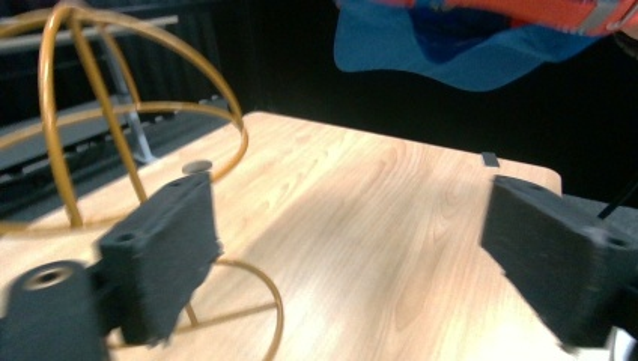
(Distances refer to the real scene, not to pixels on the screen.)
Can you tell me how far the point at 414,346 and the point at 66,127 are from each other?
5.913 ft

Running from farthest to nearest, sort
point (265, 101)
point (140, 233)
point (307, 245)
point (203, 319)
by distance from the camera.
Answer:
1. point (265, 101)
2. point (307, 245)
3. point (203, 319)
4. point (140, 233)

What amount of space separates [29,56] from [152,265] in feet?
6.480

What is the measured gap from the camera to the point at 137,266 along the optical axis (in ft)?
0.200

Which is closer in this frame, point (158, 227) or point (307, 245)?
point (158, 227)

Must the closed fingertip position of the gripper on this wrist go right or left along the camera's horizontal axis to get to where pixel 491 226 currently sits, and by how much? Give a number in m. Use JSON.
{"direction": "right", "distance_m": 0.038}

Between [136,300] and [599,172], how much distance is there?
143.3cm

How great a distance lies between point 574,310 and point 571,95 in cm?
123.8

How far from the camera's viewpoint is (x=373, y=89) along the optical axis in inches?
56.10

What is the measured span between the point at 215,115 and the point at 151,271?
8.242 ft

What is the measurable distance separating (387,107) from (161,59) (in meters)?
1.650

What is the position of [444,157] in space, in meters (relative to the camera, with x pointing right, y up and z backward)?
(0.208, 0.040, -0.541)

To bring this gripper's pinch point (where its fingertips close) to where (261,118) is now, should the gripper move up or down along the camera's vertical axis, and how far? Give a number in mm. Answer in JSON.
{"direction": "up", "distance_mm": 146}

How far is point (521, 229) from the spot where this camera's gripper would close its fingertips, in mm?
53

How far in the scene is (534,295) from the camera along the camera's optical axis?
2.97 inches

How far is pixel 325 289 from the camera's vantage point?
0.326 m

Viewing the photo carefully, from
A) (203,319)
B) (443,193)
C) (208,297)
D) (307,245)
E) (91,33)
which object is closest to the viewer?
(203,319)

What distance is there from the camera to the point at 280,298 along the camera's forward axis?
1.032ft

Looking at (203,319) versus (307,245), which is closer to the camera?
(203,319)

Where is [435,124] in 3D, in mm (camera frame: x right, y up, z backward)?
(473, 231, -1325)

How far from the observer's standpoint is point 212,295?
12.74 inches

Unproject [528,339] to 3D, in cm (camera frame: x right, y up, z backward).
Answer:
(17.6, -13.3, -27.2)

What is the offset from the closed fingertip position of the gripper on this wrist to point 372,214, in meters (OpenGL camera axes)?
(0.059, -0.036, -0.309)

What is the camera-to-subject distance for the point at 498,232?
8.8 cm

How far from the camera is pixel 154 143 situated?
2.044 meters

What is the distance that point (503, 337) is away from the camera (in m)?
0.274

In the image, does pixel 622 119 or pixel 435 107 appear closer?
pixel 622 119
